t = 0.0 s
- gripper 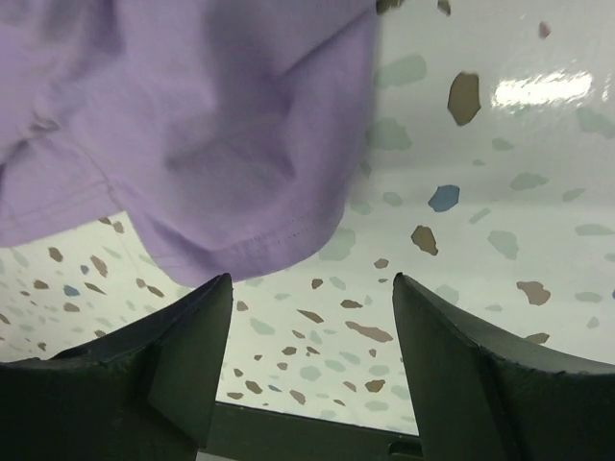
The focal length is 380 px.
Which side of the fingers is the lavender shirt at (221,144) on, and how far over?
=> Left 3.6 cm.
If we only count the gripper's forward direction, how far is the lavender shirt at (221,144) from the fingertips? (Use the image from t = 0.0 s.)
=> 4.1 cm.
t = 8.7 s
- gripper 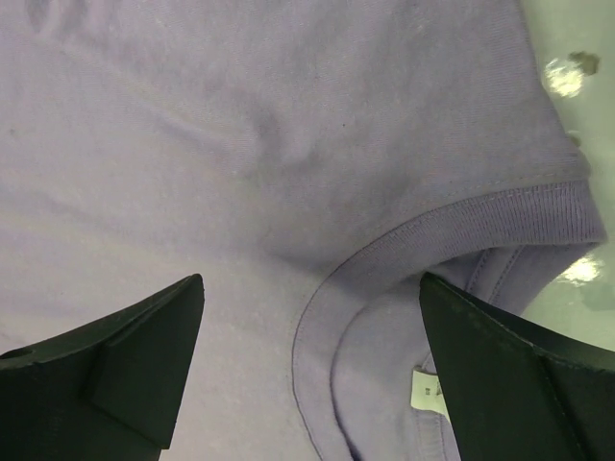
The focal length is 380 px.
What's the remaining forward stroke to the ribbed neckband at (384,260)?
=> 0.7 cm.
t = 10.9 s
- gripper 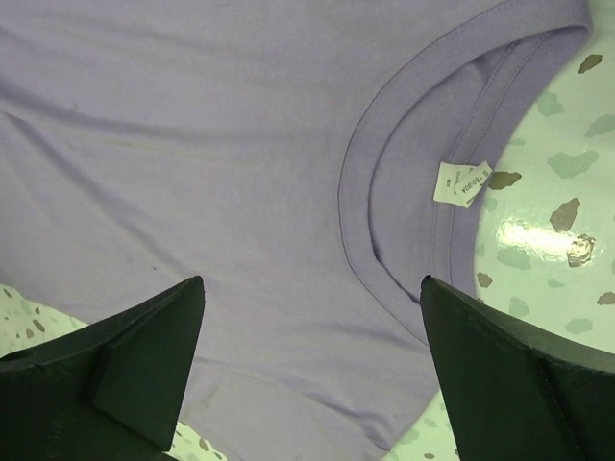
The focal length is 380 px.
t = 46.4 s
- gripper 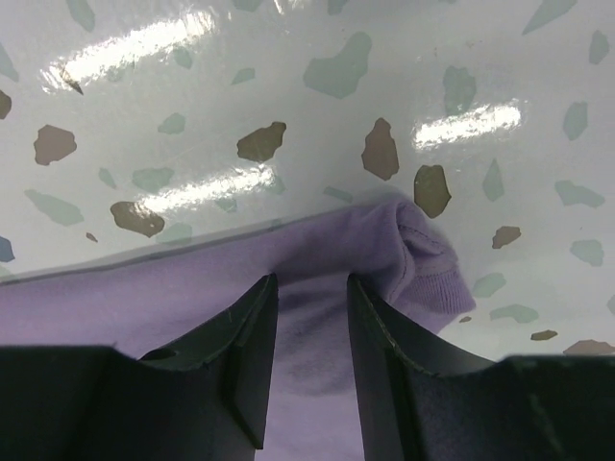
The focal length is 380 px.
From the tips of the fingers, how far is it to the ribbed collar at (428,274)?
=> 4.6 cm.
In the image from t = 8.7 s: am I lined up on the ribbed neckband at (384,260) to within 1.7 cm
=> No.
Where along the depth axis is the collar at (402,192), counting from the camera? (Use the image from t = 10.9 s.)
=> 23.8 cm.
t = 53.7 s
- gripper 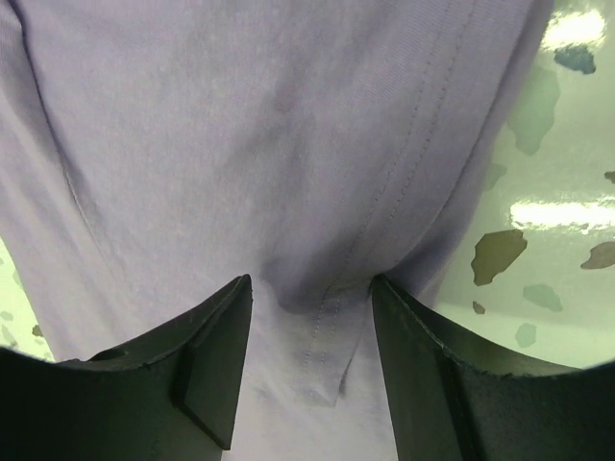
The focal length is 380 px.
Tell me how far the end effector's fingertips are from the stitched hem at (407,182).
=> 5.4 cm.
